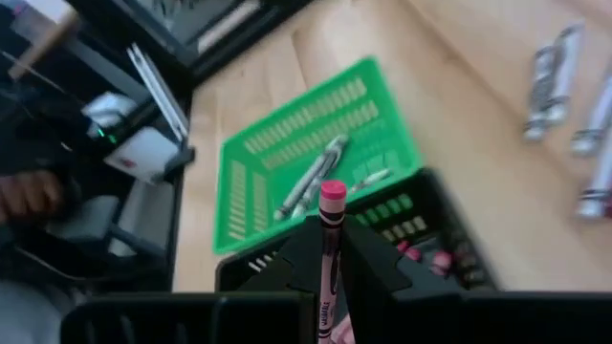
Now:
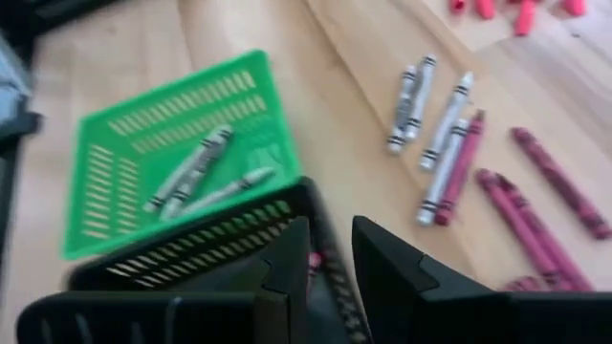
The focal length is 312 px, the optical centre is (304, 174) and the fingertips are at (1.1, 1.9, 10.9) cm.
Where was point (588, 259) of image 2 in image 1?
out of view
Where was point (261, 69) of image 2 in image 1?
[372, 74]
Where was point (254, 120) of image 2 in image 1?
[369, 127]
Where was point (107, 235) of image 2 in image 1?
[244, 237]
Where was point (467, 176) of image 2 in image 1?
out of view
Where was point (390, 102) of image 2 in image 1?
[523, 87]
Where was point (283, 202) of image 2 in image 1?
[404, 195]
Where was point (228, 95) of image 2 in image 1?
[341, 105]
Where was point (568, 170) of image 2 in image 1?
out of view
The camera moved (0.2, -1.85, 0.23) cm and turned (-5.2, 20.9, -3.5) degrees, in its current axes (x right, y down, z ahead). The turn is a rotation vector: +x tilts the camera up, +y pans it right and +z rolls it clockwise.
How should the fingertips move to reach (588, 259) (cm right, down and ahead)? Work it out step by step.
Same point in image 1: out of view, so can't triangulate
Depth ≈ 17.1 cm
Right of the camera ≈ 15.8 cm
Down from the camera ≈ 4.7 cm
Offset = (right, down, depth) - fingertips = (15.8, 4.7, 17.1) - (1.1, 1.9, 10.9) = (14.7, 2.8, 6.2) cm
Would closing now pinch that exact spot? no
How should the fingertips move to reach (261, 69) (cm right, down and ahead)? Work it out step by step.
Same point in image 1: (372, 74)
Lens distortion: small
Corrected for the turn = (372, 74) rotated by (5.2, -20.9, 3.5) degrees = (264, 44)
Shift in y = 44 - 69 = -25 px
Pixels from centre = 44 - 174 = -130 px
Depth = (focal length · move down - pixels from centre · move ahead) / shift = (312 · (-1.85) - (-130) · 0.23) / (-25) = (-577.2 - (-29.9)) / (-25) = -547.3 / (-25) = 21.9 cm
Right of the camera = (x - centre x) · depth / focal length = (261 - 304) · 21.9 / 312 = -3.0 cm
Down from the camera = (y - centre y) · depth / focal length = (69 - 174) · 21.9 / 312 = -7.4 cm
Offset = (right, down, depth) - fingertips = (-3.0, -7.4, 21.9) - (1.1, 1.9, 10.9) = (-4.1, -9.3, 11.0) cm
Would closing now pinch that exact spot? no
